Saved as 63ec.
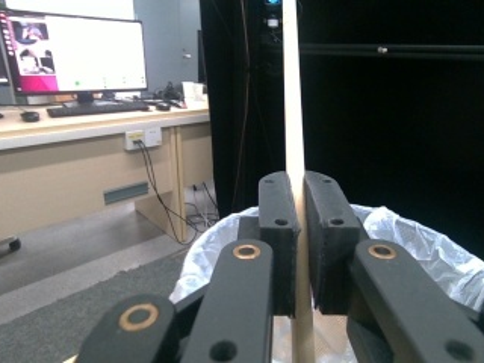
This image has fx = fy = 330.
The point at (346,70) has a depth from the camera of 1.20 metres.
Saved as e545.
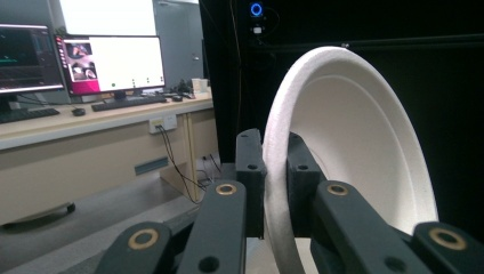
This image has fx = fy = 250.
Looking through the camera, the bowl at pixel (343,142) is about 0.19 metres away.
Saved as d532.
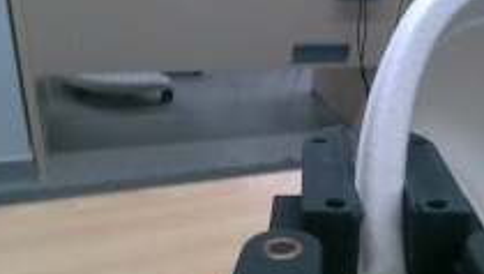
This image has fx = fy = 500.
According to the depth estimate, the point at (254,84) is 2.35 metres from the camera.
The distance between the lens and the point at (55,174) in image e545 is 1.19 metres.
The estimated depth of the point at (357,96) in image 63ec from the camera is 1.19 metres.
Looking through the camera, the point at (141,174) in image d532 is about 1.61 metres away.
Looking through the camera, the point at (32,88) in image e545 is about 1.34 metres away.
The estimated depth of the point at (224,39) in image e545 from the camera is 1.29 metres.
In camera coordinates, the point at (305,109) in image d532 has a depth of 2.15 metres.
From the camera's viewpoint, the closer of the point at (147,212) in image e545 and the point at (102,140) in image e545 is the point at (102,140) in image e545.
